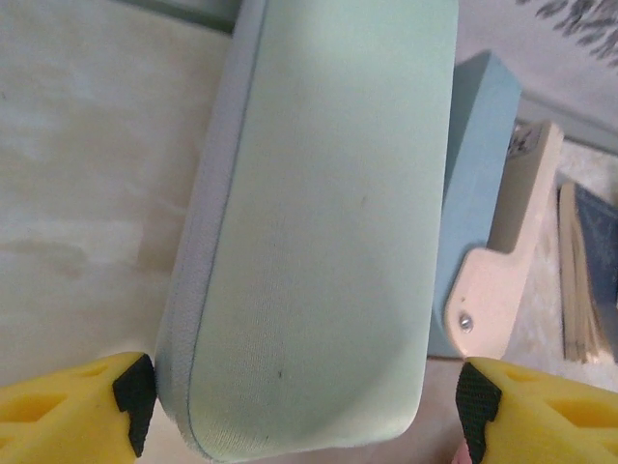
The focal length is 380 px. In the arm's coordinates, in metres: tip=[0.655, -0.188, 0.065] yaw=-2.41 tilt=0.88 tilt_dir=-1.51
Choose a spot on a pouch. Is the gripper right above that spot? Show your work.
Pouch: pixel (329, 222)
Where the gripper would land: (305, 374)
Offset right in the picture ≈ -0.003 m
Offset up in the picture ≈ 0.036 m
Picture right, in the arm's axes = (cos(yaw), sin(yaw)) = (cos(-2.41), sin(-2.41)) = (-0.744, -0.668)
Picture up, in the arm's axes = (-sin(yaw), cos(yaw)) = (0.668, -0.744)
Move = offset right × picture right + offset up × picture up = -0.003 × (-0.744, -0.668) + 0.036 × (0.668, -0.744) = (0.026, -0.025) m
Goal = tip + move = (0.655, -0.188) + (0.026, -0.025) = (0.681, -0.213) m
Distance to move = √(0.026² + (-0.025)²) = 0.036 m
Lined up (within 0.02 m)? 0.036 ≥ 0.02, so no
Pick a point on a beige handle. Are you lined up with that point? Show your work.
Beige handle: pixel (490, 295)
Where the gripper would land: (305, 374)
Offset right in the picture ≈ 0.088 m
Offset up in the picture ≈ 0.022 m
Picture right, in the arm's axes = (cos(yaw), sin(yaw)) = (cos(-2.41), sin(-2.41)) = (-0.744, -0.668)
Picture up, in the arm's axes = (-sin(yaw), cos(yaw)) = (0.668, -0.744)
Move = offset right × picture right + offset up × picture up = 0.088 × (-0.744, -0.668) + 0.022 × (0.668, -0.744) = (-0.051, -0.075) m
Goal = tip + move = (0.655, -0.188) + (-0.051, -0.075) = (0.604, -0.263) m
Distance to move = √((-0.051)² + (-0.075)²) = 0.091 m
Lined up (within 0.02 m)? 0.091 ≥ 0.02, so no
